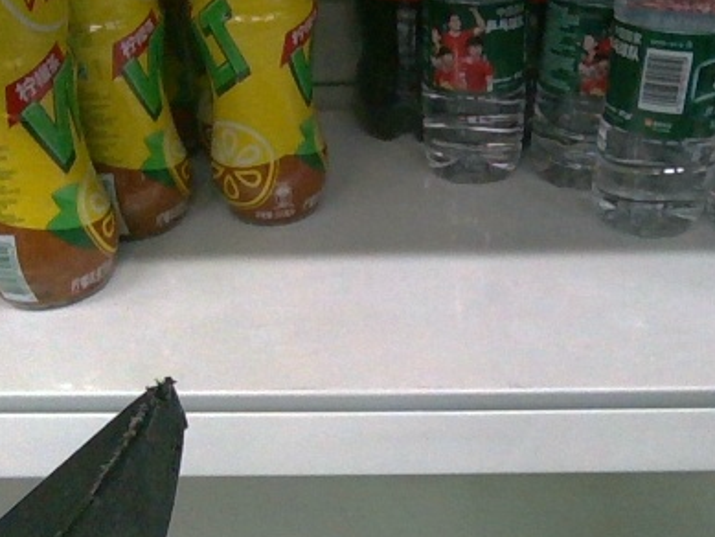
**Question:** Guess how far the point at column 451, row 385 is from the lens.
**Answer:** 31.4 cm

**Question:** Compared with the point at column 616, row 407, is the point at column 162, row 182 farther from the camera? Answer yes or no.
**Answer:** yes

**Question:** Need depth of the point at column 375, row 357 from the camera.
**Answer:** 33.2 cm

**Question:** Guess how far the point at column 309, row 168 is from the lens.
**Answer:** 42.2 cm

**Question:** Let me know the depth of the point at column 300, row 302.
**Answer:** 36.9 cm

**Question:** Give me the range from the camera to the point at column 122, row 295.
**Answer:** 37.9 cm

